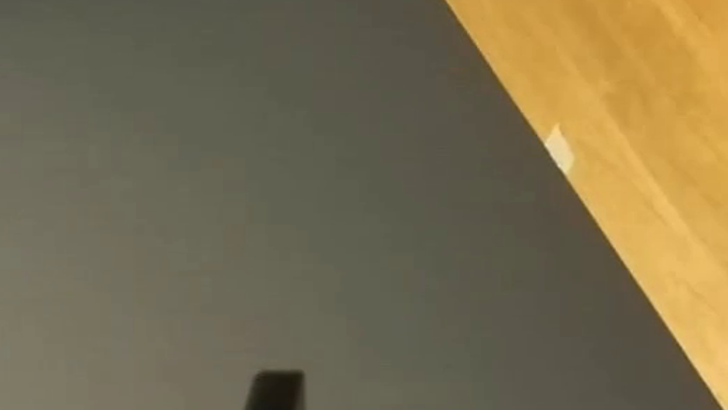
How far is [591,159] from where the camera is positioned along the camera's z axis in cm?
52.9

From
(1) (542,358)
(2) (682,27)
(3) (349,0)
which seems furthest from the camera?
(3) (349,0)

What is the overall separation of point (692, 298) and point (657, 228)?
0.124ft

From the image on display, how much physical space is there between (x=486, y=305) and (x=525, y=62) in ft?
0.795

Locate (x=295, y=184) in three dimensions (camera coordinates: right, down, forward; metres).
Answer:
(-0.053, -0.015, 0.818)

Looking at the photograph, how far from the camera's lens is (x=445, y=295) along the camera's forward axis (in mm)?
759

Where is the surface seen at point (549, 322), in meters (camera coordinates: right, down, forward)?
(0.134, 0.085, 0.737)

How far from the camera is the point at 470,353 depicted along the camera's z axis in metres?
0.736

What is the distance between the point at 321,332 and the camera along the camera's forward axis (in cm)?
75.8

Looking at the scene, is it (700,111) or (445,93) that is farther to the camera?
(445,93)

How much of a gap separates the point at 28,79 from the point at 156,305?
0.249 m

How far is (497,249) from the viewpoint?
0.769 metres

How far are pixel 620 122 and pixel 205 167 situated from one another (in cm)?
42.7

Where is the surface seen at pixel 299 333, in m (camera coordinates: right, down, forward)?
(-0.048, 0.096, 0.761)

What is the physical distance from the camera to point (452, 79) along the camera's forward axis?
0.841 m

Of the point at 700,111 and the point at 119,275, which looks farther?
the point at 119,275

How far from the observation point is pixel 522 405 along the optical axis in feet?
2.339

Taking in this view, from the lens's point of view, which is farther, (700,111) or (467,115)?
(467,115)

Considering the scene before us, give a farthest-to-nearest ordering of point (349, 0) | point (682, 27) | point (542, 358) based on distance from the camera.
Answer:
1. point (349, 0)
2. point (542, 358)
3. point (682, 27)

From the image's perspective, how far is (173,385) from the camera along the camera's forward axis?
754mm

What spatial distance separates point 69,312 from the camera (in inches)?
31.31

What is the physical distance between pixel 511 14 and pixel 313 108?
31.6 centimetres

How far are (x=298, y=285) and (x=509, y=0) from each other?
0.310 meters
